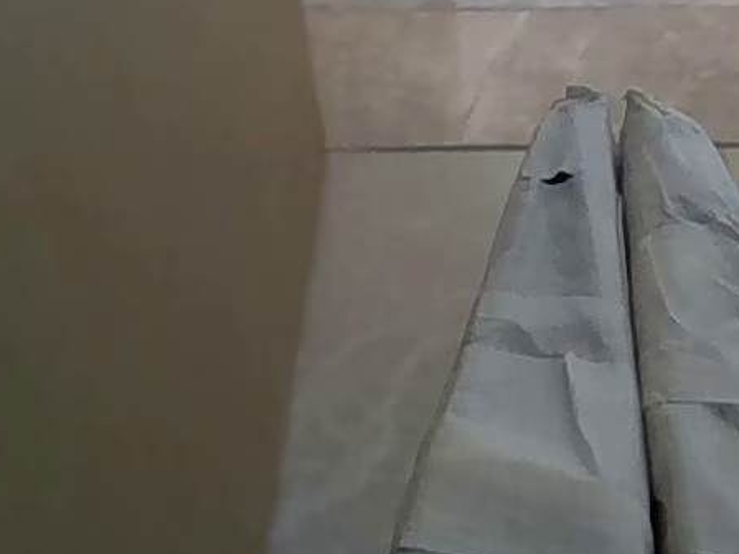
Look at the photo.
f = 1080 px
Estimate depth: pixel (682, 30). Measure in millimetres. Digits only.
1209

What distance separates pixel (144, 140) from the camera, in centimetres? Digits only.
55.2

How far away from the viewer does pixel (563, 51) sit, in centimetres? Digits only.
119.8

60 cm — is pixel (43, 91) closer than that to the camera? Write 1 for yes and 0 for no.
1

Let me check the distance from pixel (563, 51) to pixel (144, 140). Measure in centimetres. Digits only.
75.2

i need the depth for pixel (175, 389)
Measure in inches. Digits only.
23.8

